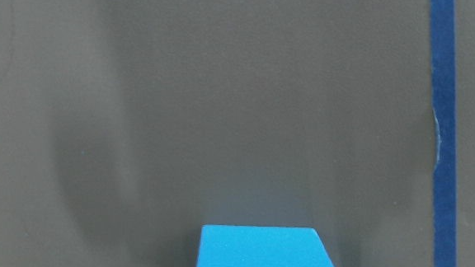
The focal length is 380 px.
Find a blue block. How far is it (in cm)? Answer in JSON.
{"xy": [242, 260], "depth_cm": 13.4}
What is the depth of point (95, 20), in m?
0.15
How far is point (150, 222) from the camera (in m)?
0.16
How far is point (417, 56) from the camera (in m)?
0.16
